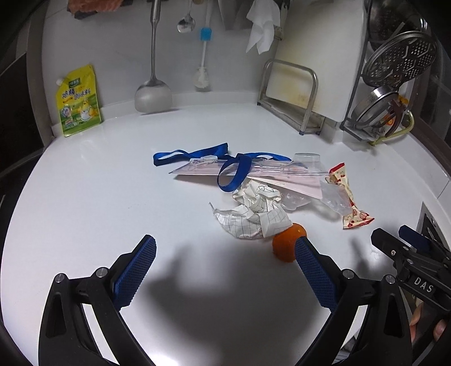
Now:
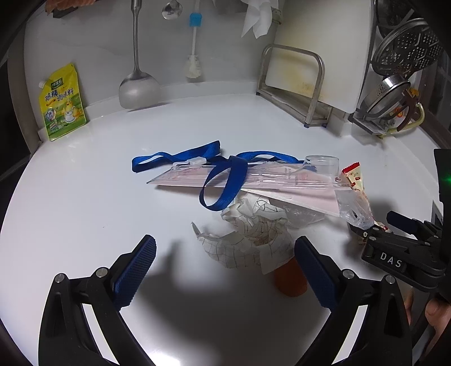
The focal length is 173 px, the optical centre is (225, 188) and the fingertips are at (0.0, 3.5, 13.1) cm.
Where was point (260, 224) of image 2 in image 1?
[260, 201]
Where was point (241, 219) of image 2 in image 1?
[247, 198]
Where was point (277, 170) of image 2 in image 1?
[274, 165]
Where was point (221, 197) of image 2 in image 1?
[232, 181]
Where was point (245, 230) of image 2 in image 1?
[249, 204]
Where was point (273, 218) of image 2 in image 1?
[271, 196]
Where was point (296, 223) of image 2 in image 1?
[288, 205]
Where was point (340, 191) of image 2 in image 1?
[325, 184]
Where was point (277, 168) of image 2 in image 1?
[274, 163]
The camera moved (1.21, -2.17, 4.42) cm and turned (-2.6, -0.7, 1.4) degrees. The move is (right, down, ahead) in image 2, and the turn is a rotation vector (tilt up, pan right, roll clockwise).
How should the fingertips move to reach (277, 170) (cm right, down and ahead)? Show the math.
Same point in image 1: (274, 165)
Lens distortion: too large to triangulate
Estimated depth ≈ 14.8 cm
Right of the camera ≈ 4.6 cm
Down from the camera ≈ -1.6 cm
From the fingertips = (right, down, depth) - fingertips = (4.6, -1.6, 14.8) - (0.0, 3.5, 13.1) = (4.6, -5.1, 1.7) cm
Between the fingers? no
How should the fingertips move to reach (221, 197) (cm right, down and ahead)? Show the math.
Same point in image 1: (232, 181)
Lens distortion: small
With the camera's turn undone = (232, 181) rotated by (2.6, 0.7, -1.4) degrees = (234, 173)
Parallax in y = 173 - 197 = -24 px
Pixels from centre = 173 - 188 = -15 px
Depth = (focal length * move down - pixels from centre * move ahead) / parallax = (173 * (-2.17) - (-15) * 4.42) / (-24) = (-375.41 - (-66.3)) / (-24) = -309.11 / (-24) = 12.9 cm
Right of the camera = (x - centre x) * depth / focal length = (221 - 225) * 12.9 / 173 = -0.3 cm
Down from the camera = (y - centre y) * depth / focal length = (197 - 188) * 12.9 / 173 = 0.7 cm
From the fingertips = (right, down, depth) - fingertips = (-0.3, 0.7, 12.9) - (0.0, 3.5, 13.1) = (-0.3, -2.8, -0.2) cm
Between the fingers? no
